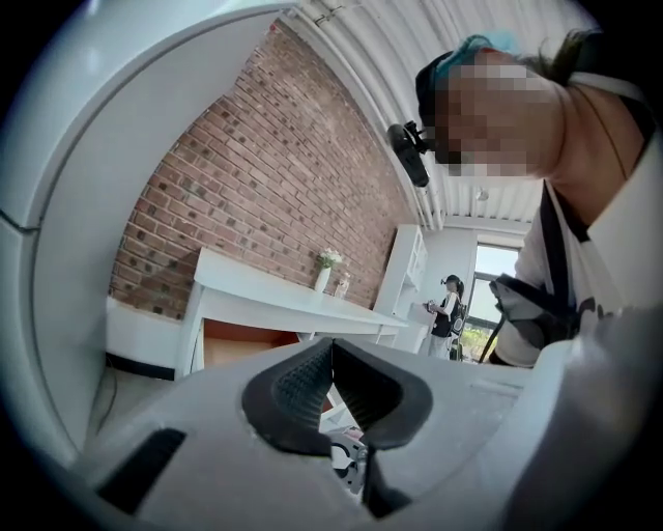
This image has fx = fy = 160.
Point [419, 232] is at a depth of one hundred ninety centimetres.
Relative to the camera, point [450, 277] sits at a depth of one hundred ninety-two centimetres.
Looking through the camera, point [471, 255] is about two hundred twenty-nine centimetres away.
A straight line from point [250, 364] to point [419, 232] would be two hundred twenty-three centimetres long.
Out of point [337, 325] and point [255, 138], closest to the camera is point [337, 325].
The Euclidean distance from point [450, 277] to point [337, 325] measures two hundred sixteen centimetres.
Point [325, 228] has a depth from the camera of one hundred seventeen centimetres.
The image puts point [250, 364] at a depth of seven centimetres.
